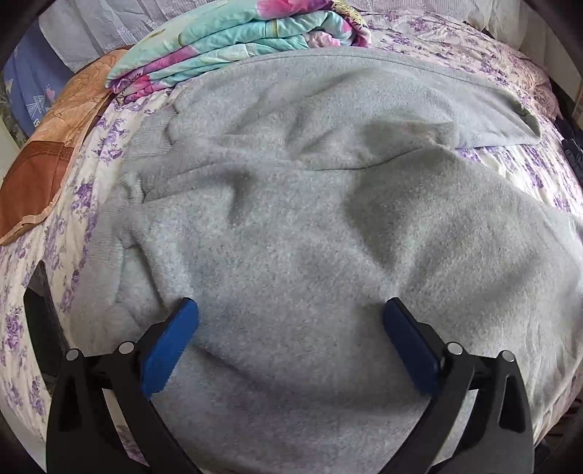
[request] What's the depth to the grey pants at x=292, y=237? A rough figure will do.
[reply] Approximately 0.12 metres.
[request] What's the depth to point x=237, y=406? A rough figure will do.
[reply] Approximately 0.08 metres.
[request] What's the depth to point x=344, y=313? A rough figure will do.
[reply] Approximately 0.10 metres.
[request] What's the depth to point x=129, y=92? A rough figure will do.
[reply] Approximately 0.25 metres.
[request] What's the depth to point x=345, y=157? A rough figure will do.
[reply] Approximately 0.14 metres.
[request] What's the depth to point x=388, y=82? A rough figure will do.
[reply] Approximately 0.19 metres.
